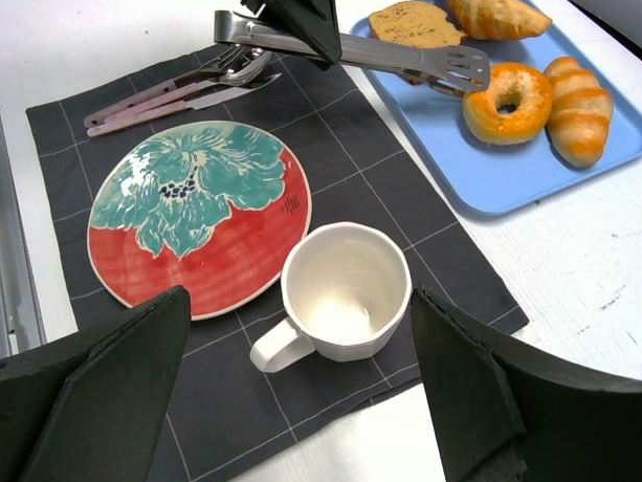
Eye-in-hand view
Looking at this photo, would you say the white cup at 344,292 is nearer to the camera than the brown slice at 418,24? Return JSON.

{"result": true}

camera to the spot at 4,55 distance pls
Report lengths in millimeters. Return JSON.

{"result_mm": 554}

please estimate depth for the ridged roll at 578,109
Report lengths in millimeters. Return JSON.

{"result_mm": 404}

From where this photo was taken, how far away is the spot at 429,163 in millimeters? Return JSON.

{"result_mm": 432}

